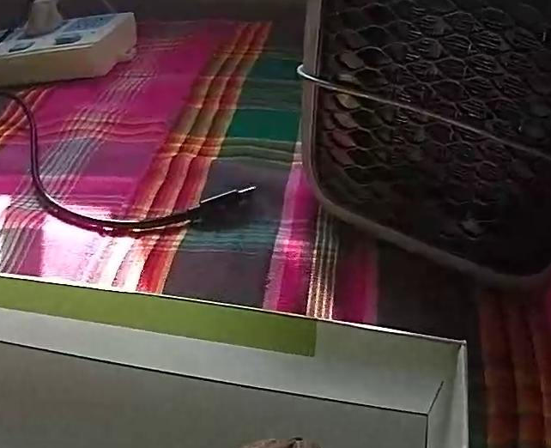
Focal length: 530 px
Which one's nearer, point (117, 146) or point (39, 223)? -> point (39, 223)
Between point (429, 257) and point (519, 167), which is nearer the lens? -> point (519, 167)
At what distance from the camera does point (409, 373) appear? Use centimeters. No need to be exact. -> about 13 centimeters
